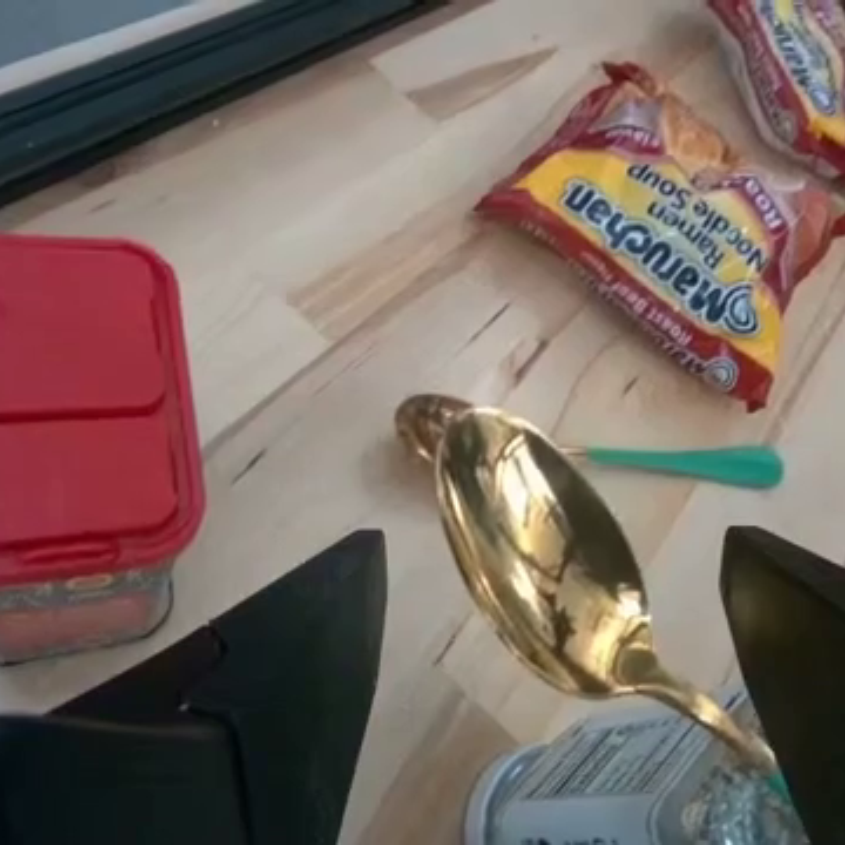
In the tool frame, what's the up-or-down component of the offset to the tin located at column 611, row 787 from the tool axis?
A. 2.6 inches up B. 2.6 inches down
B
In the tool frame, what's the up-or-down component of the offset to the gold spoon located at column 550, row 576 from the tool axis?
0.3 inches down
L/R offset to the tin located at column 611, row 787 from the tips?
0.5 inches right
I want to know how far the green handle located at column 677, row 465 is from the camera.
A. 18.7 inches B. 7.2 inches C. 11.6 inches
C
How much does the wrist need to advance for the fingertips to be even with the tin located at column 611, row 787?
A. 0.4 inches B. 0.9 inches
B
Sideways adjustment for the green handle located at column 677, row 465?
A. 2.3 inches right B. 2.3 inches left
A
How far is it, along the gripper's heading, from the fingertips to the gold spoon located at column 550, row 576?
0.3 inches
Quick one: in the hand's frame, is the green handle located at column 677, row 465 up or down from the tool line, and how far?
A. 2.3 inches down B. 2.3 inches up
A
